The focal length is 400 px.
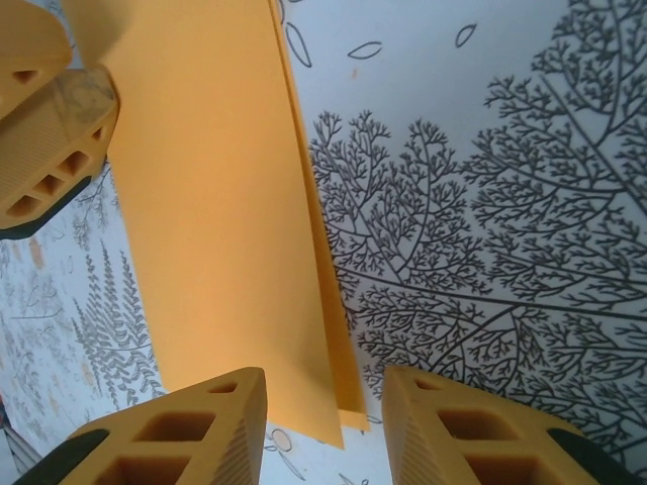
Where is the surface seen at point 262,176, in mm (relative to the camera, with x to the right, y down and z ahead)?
(-16, -17, 103)

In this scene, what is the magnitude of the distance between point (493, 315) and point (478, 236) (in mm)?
15

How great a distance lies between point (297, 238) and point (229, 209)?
0.085 feet

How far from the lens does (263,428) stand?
9.0 cm

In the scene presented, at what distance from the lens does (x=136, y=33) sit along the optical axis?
0.400 ft

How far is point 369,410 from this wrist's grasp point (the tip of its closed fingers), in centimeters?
1.5

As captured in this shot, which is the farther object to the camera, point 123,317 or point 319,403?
point 123,317

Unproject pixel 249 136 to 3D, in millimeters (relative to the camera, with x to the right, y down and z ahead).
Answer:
(-19, -27, 102)

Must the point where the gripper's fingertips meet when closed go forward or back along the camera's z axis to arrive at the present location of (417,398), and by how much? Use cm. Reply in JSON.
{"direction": "back", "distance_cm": 1.9}

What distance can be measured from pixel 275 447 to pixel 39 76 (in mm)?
131

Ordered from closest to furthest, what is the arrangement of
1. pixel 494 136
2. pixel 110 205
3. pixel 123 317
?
pixel 494 136 → pixel 110 205 → pixel 123 317

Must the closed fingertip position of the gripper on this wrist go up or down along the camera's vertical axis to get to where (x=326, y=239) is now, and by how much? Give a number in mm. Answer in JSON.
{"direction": "up", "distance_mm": 35}

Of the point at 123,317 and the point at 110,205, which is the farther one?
the point at 123,317

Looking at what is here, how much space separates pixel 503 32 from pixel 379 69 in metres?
0.023

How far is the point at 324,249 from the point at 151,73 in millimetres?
80

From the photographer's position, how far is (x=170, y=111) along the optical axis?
4.76 inches

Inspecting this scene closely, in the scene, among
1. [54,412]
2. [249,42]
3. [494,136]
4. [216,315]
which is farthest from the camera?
[54,412]

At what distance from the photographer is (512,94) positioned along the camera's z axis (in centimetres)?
6.3

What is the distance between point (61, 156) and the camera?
134 millimetres

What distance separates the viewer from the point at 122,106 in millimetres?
138

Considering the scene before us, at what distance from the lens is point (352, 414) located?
104 millimetres

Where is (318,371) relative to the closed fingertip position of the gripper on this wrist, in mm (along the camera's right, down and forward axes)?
(-2, 1, 13)

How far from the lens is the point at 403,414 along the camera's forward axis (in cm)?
7.6

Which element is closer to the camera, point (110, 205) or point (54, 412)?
point (110, 205)

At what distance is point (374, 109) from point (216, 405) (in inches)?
2.51

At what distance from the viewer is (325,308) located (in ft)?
0.329

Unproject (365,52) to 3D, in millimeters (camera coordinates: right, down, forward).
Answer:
(8, -37, 77)
